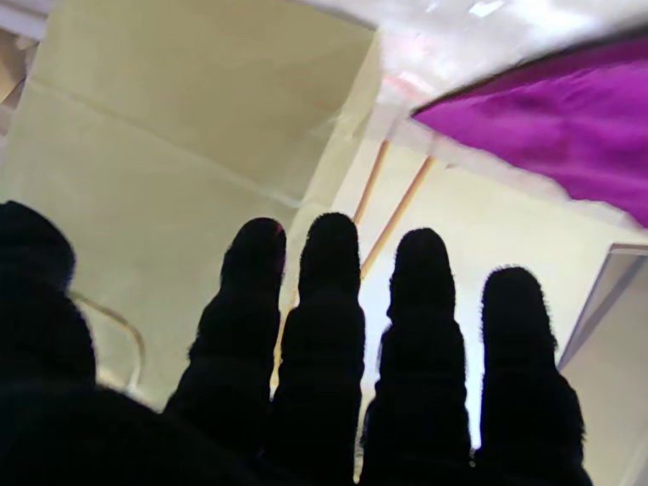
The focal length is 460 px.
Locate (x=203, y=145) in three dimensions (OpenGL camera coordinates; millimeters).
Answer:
(-74, 60, -280)

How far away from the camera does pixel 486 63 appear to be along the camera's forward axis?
0.888 feet

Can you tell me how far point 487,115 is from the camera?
0.322 m

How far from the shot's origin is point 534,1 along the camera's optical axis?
0.630ft

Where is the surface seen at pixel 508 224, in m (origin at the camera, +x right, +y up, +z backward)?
(0.254, 0.025, -0.662)

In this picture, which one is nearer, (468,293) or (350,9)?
(350,9)

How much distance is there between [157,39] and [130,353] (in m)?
0.199

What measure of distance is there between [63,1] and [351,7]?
0.648 feet

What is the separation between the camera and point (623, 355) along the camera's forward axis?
602 millimetres

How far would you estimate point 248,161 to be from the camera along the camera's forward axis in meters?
0.276

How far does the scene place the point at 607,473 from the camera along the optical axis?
59.6 cm

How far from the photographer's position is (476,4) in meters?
0.213

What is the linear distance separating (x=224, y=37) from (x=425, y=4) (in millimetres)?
121

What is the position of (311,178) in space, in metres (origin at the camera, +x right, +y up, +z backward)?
(-0.008, 0.038, -0.271)

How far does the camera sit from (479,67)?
27.9 centimetres

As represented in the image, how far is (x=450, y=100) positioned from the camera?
334 millimetres

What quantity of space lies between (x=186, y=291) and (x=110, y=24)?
0.593 ft

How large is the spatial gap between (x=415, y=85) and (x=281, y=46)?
12.4 cm

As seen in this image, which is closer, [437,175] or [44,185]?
[44,185]

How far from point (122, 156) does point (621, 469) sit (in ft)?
2.203

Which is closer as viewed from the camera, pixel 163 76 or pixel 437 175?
pixel 163 76
